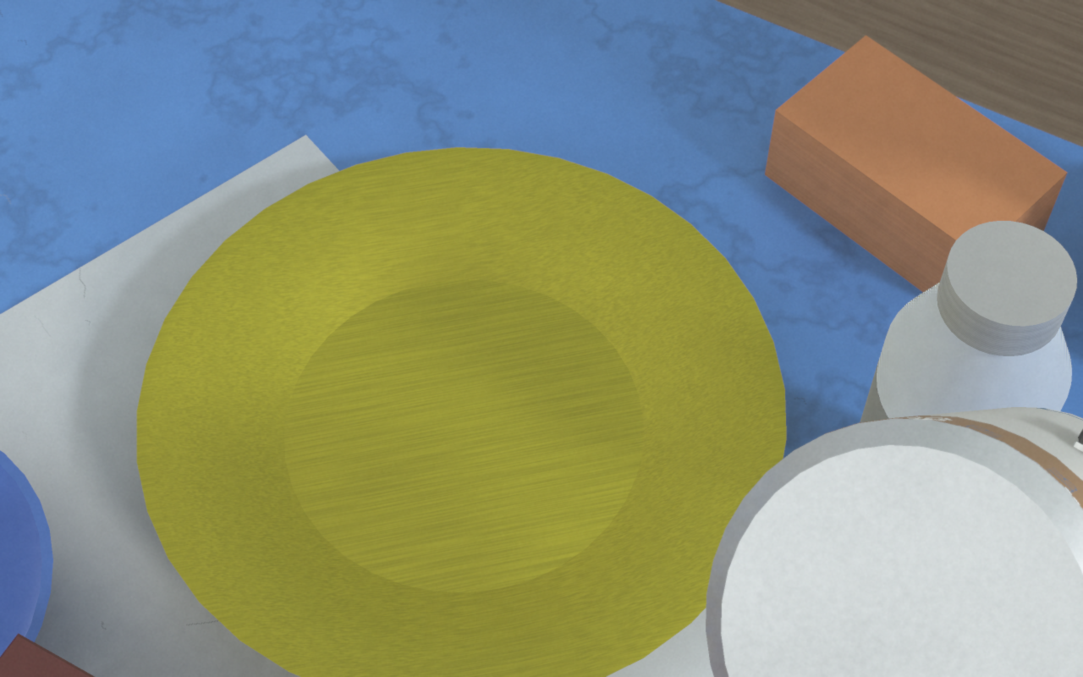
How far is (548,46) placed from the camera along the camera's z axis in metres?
0.616

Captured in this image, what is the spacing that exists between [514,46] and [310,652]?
24.1 cm

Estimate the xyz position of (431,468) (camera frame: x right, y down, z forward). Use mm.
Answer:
(-32, 39, 520)

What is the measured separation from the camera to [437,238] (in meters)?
0.559

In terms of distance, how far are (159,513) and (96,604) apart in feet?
0.110

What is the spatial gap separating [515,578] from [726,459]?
2.76 inches

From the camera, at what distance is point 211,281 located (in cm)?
53.9

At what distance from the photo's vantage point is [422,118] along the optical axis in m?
0.599

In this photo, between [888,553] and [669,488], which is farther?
[669,488]

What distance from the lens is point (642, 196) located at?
555 millimetres

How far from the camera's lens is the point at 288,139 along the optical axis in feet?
1.949

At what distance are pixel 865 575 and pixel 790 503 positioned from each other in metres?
0.016

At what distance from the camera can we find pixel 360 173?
56.0 cm

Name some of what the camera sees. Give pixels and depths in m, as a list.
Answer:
- block [903,162]: 0.545 m

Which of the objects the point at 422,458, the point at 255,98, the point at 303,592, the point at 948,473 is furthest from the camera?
the point at 255,98

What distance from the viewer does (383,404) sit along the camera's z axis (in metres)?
0.532

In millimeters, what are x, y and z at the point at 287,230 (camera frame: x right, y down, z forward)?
(-80, -34, 551)

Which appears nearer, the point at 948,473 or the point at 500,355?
the point at 948,473
